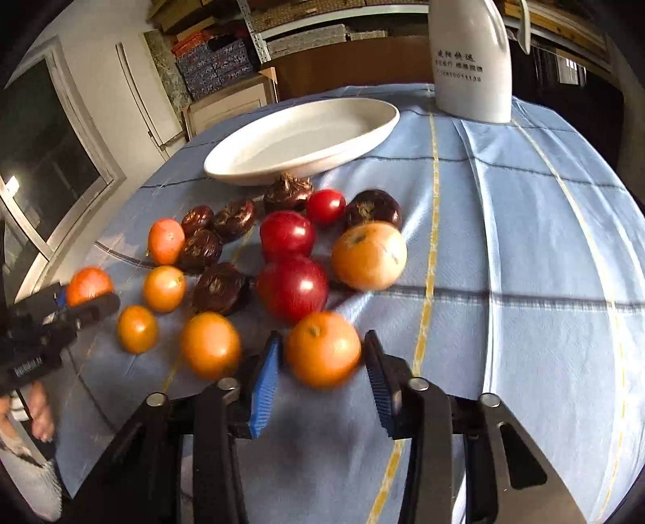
From the camera's viewpoint, the closer of the spot at pixel (452, 244) and the spot at pixel (354, 265) is the spot at pixel (354, 265).
The spot at pixel (159, 408) is at a depth of 56 mm.
The spot at pixel (363, 215) lies at roughly 167 mm from the camera.
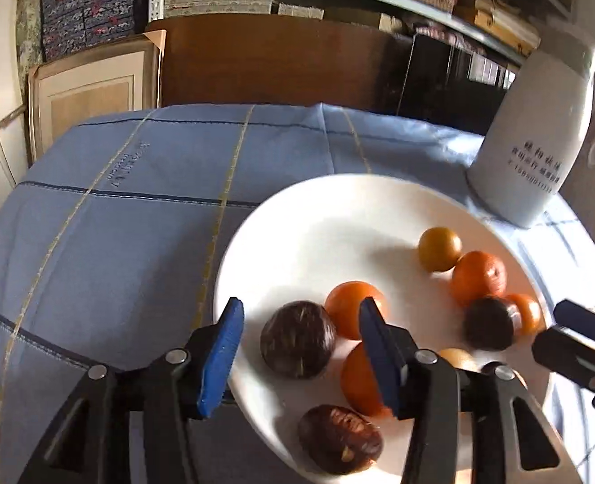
From the camera's viewpoint, the closer of the spot at pixel (503, 126) and the spot at pixel (480, 339) is the spot at pixel (480, 339).
The spot at pixel (313, 335) is at a depth of 137 mm.
The spot at pixel (392, 275) lies at roughly 207 mm from the camera.
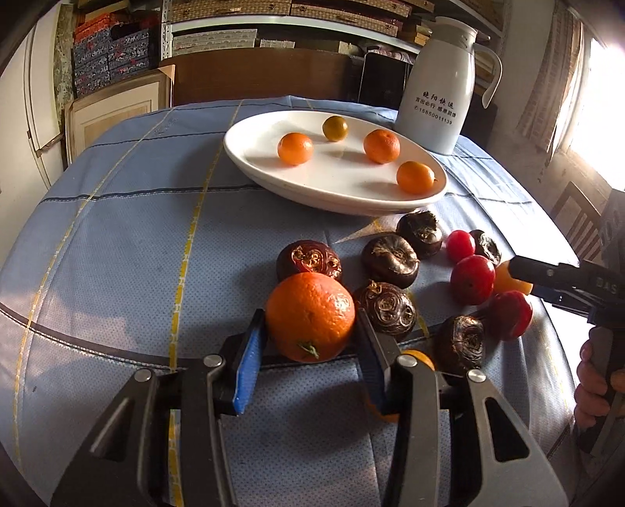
From the camera's viewpoint, the closer of the spot at pixel (433, 207) and the spot at pixel (406, 288) is the spot at pixel (406, 288).
The spot at pixel (441, 367) is at a depth of 121 mm.
The spot at pixel (183, 240) lies at roughly 170 mm from the camera.
